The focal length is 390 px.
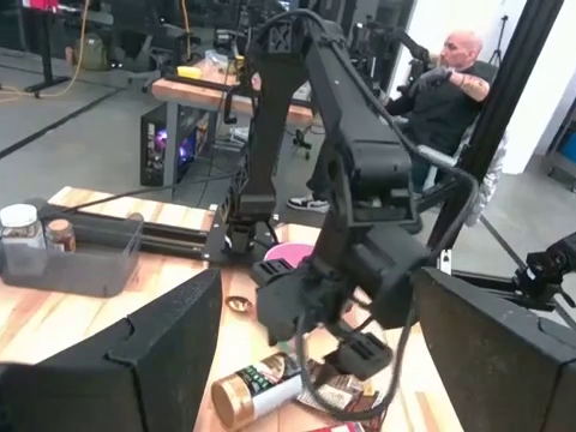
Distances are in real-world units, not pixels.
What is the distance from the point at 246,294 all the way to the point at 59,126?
3548mm

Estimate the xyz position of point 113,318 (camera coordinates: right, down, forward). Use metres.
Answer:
(-0.255, 0.150, 0.564)

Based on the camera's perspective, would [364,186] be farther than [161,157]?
No

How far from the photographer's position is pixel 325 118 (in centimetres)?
38.1

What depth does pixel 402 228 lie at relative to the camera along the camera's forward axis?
1.119 ft

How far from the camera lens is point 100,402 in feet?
0.158

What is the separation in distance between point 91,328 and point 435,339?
0.560 metres

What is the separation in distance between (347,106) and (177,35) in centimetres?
453.2

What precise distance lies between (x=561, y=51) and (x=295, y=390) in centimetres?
486.0

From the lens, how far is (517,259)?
2.595m

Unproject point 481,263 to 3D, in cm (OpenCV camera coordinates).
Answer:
(134.1, 32.8, 266.7)

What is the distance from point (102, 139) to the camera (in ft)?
11.111

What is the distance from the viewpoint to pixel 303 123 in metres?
1.856

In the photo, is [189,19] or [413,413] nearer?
[413,413]

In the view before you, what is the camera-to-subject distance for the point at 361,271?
0.330m

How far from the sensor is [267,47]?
1.603ft

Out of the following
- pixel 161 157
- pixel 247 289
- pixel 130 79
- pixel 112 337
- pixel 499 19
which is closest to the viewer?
pixel 112 337
